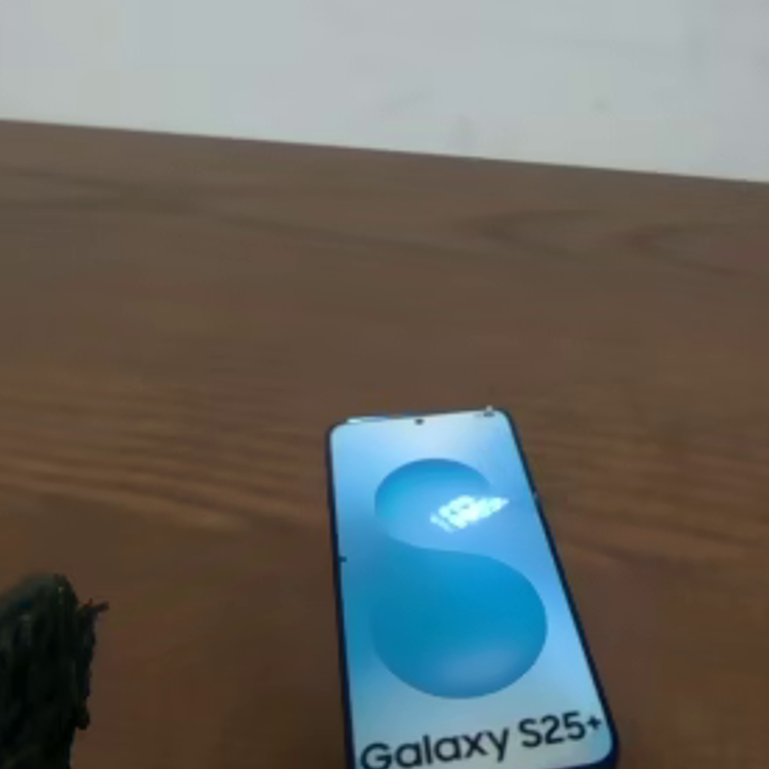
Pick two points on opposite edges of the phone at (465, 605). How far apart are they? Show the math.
True span ≈ 7.4 cm
Edge pixels: (340, 614), (569, 599)
Apparent span = √((569 − 340)² + (614 − 599)²) = 229 px
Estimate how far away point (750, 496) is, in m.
0.352
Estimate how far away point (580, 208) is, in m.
0.564
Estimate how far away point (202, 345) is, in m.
0.420
